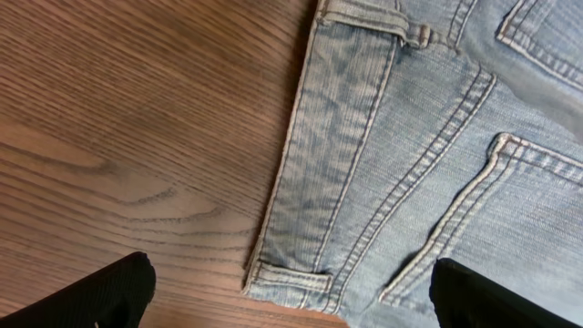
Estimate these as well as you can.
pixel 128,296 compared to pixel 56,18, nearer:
Pixel 128,296.
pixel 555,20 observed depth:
6.7 inches.
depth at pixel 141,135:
6.6 inches.
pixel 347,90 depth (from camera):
6.7 inches.
